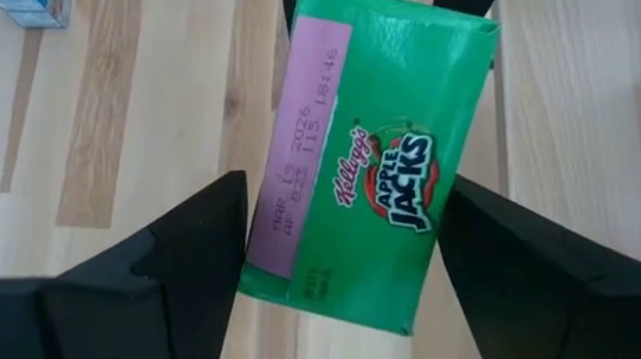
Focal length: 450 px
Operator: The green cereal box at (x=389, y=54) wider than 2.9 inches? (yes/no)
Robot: No.
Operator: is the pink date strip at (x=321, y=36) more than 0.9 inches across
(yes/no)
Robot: No.
